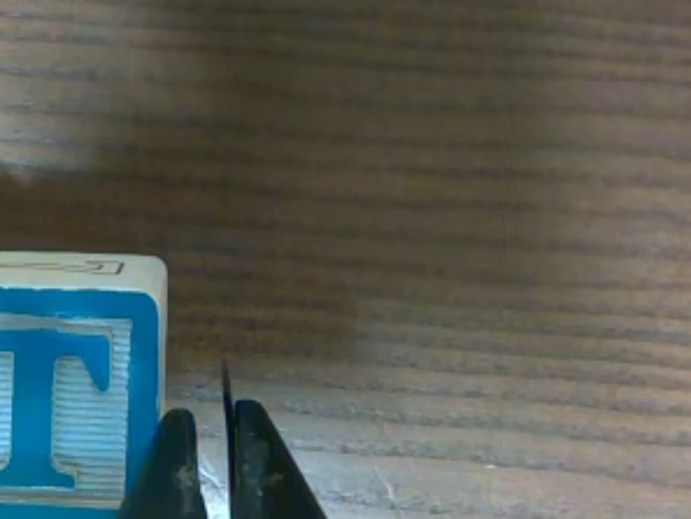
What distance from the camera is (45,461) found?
0.084 meters

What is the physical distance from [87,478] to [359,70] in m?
0.072

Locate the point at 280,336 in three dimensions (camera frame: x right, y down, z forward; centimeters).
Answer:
(-1.1, 1.2, 12.2)

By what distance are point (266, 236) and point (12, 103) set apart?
4.5cm

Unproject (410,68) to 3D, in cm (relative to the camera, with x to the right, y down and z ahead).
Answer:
(1.0, -3.0, 12.1)

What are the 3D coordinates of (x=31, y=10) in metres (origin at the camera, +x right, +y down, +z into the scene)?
(-0.048, -0.038, 0.107)

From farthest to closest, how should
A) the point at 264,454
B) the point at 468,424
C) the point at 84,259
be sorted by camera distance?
the point at 468,424 > the point at 84,259 > the point at 264,454

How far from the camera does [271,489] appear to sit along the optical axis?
0.074 metres

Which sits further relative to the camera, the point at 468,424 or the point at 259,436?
the point at 468,424

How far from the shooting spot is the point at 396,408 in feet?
0.417

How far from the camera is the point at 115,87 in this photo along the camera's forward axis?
111 mm

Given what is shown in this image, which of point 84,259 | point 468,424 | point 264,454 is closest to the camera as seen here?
point 264,454

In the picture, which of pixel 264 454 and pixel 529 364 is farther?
pixel 529 364

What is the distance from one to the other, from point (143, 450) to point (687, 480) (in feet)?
0.312

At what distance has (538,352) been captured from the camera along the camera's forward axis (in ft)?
0.430

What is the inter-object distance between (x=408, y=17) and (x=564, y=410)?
0.223 feet

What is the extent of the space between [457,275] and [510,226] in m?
0.012

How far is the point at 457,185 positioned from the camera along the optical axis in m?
0.125

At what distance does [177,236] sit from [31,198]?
0.024 metres

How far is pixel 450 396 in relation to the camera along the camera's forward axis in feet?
0.422

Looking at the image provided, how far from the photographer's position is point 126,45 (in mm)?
111

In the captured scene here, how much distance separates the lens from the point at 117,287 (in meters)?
0.085
